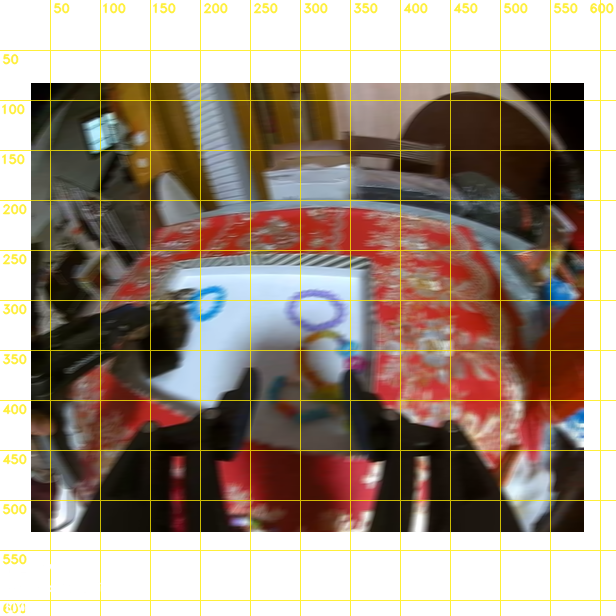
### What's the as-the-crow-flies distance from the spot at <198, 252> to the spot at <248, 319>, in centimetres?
25.2

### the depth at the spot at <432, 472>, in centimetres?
5.0

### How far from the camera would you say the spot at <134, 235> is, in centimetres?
176.0

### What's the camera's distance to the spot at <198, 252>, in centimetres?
40.6

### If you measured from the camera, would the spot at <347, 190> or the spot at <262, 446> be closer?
spot at <262, 446>

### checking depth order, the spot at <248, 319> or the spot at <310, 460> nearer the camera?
spot at <310, 460>

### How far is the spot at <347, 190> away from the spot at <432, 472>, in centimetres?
61.5

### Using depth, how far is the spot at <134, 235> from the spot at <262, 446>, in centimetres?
267.7

